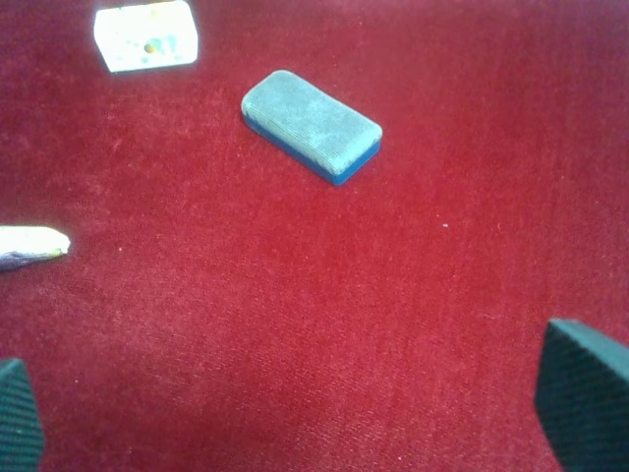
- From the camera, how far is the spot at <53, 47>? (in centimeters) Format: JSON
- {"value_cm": 58.3}
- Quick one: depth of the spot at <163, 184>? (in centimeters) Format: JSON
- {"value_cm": 47.7}
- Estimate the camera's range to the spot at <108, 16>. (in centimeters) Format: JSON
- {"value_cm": 53.5}
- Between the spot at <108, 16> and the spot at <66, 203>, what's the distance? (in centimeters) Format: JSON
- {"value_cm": 18.1}
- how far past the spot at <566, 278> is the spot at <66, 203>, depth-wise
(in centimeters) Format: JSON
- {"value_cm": 6.4}
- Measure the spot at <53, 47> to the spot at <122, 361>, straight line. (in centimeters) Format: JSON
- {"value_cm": 35.0}
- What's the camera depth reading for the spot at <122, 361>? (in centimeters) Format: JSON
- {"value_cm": 39.4}
